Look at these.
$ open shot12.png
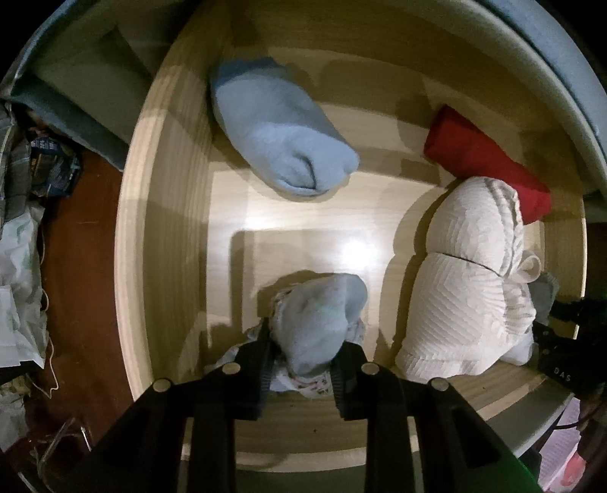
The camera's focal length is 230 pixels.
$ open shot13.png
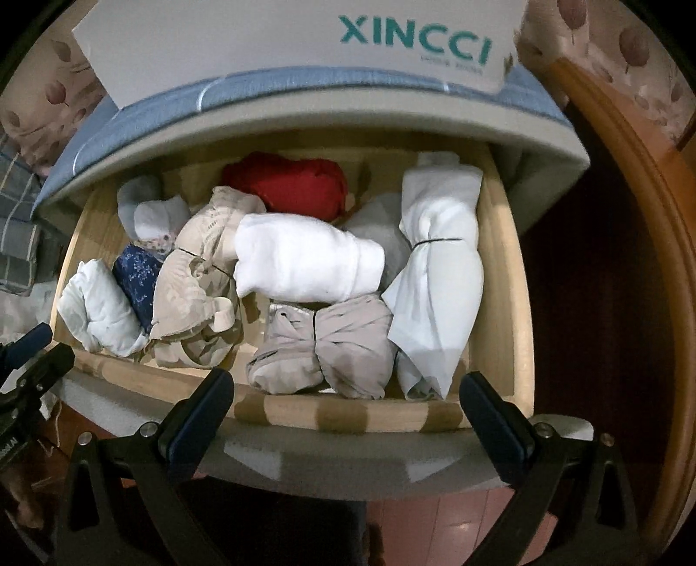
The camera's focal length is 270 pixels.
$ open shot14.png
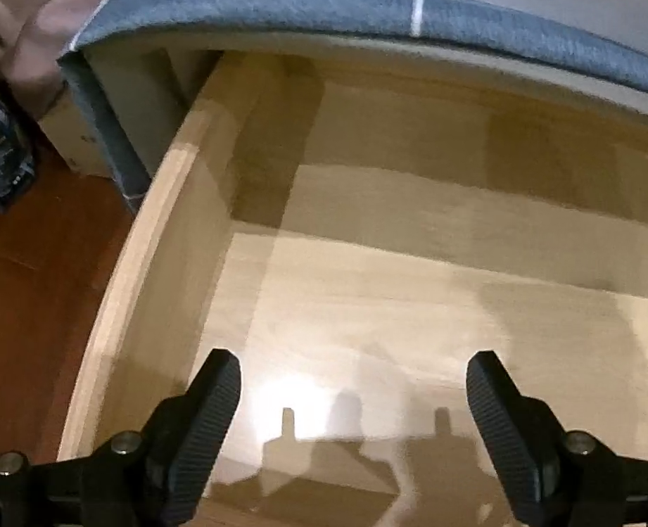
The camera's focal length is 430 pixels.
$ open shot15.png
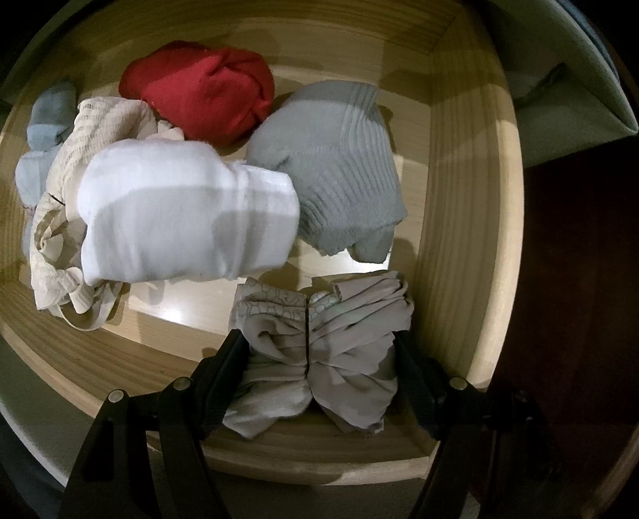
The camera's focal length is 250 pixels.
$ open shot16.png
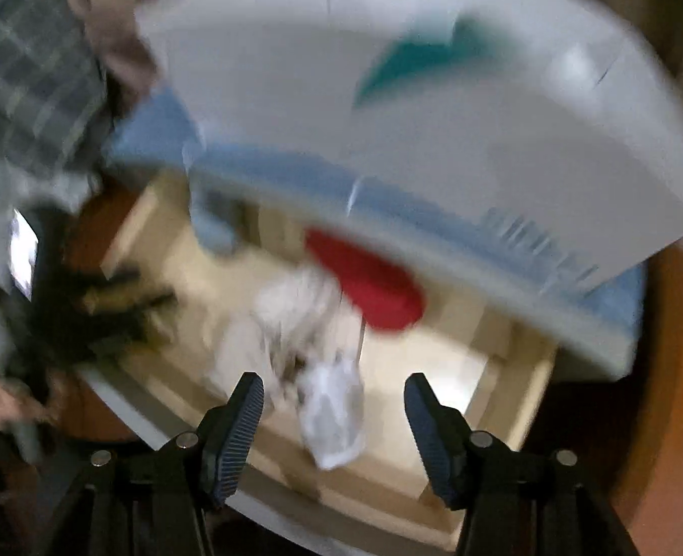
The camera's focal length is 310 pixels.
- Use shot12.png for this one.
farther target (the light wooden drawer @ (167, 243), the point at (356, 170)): the point at (356, 170)
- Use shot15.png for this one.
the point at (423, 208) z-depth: 0.13 metres
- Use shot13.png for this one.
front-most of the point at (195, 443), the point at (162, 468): the point at (162, 468)
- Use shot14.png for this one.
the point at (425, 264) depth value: 0.24 metres
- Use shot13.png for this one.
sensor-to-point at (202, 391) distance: 0.09 metres
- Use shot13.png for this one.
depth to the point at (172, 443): 0.06 metres
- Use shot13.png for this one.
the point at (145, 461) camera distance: 0.05 metres
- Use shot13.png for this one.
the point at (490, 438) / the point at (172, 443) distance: 0.11 metres
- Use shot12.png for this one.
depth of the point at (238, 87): 0.10 metres
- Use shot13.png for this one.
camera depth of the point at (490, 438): 0.07 metres
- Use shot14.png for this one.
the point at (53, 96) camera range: 0.47 metres
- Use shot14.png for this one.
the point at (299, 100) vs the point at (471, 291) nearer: the point at (471, 291)
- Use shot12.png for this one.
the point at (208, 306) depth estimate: 0.15 metres
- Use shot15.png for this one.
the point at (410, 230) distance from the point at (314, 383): 0.10 metres
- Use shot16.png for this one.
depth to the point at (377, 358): 0.30 metres
